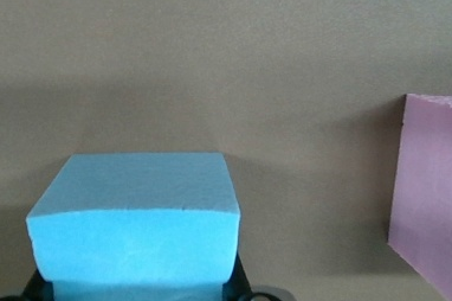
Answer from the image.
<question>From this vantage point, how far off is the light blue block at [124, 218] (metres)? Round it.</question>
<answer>About 0.12 metres.</answer>
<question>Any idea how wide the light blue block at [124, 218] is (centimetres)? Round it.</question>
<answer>About 6 centimetres.</answer>
